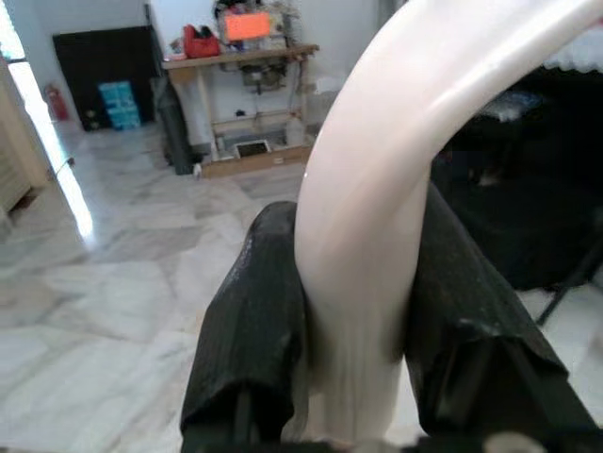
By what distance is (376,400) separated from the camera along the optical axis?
0.081 m

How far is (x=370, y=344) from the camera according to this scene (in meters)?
0.069

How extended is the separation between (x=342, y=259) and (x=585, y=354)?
3.942 feet

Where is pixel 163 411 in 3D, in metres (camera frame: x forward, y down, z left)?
(0.955, 0.480, 0.349)

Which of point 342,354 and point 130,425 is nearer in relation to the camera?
point 342,354

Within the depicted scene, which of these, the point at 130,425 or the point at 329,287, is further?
the point at 130,425

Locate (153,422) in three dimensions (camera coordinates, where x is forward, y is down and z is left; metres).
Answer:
(0.930, 0.496, 0.366)

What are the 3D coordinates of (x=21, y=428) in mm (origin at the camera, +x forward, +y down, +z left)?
(944, 515, 693)

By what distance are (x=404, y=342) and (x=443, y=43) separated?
0.205ft

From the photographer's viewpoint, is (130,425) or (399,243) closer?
(399,243)

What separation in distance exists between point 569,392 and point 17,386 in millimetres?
1357

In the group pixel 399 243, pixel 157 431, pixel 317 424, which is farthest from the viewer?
pixel 157 431

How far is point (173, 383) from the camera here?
1.018 metres

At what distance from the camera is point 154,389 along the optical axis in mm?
1009

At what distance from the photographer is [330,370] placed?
73 mm

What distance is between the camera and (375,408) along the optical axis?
83 millimetres

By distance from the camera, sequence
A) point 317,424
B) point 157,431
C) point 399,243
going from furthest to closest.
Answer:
1. point 157,431
2. point 317,424
3. point 399,243

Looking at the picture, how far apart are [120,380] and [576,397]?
118.1 cm

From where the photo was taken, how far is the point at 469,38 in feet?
0.258

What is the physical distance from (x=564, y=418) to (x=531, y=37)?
75mm

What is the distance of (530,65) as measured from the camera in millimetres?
82

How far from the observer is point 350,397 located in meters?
0.077

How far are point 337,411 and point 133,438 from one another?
103.5 centimetres
